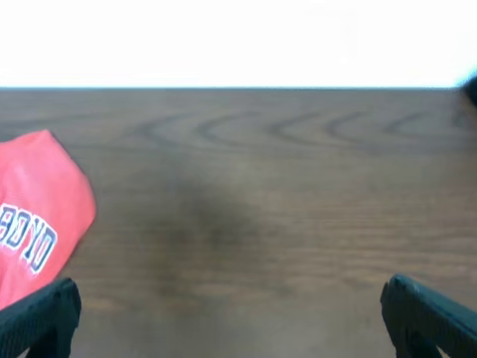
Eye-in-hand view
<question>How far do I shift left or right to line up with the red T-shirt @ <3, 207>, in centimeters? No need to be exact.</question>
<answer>26cm left</answer>
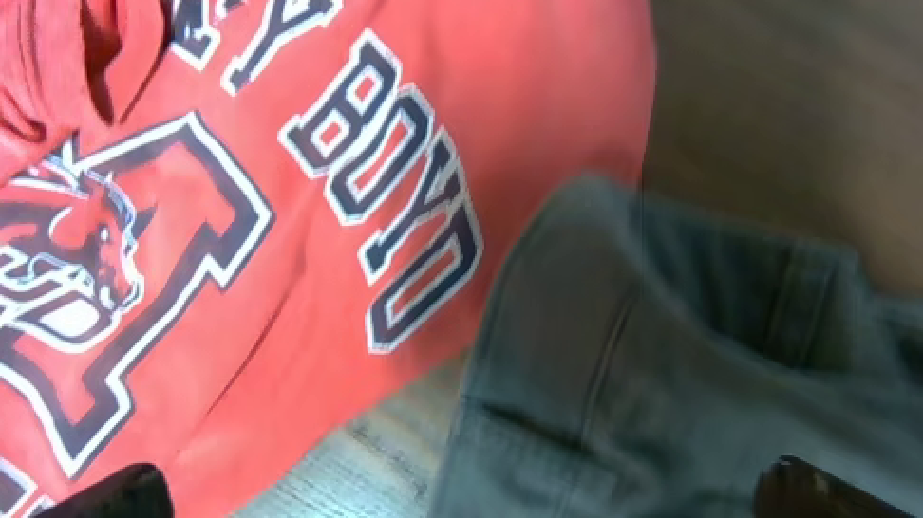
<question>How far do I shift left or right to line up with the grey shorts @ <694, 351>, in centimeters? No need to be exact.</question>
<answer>7cm right</answer>
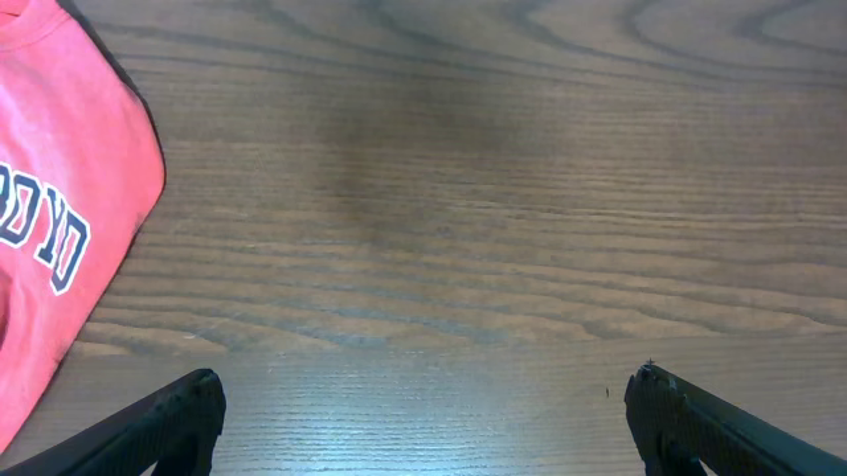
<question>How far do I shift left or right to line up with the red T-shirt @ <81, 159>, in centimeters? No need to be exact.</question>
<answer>22cm left</answer>
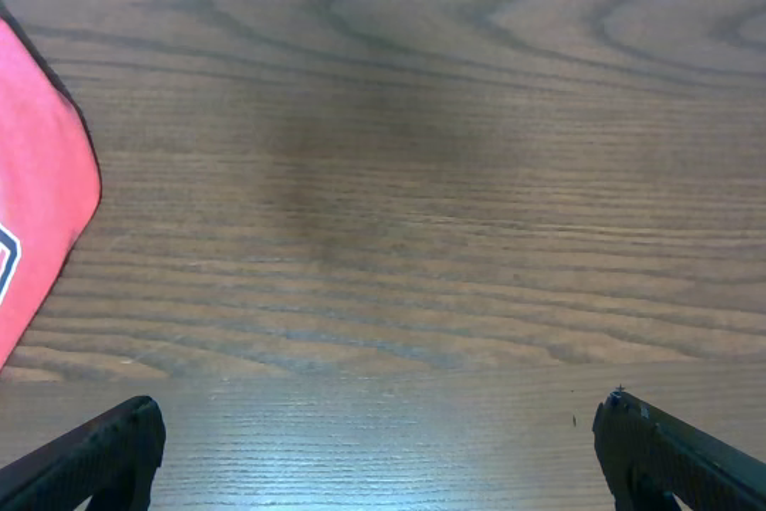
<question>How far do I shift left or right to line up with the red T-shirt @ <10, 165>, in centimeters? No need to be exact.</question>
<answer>22cm left</answer>
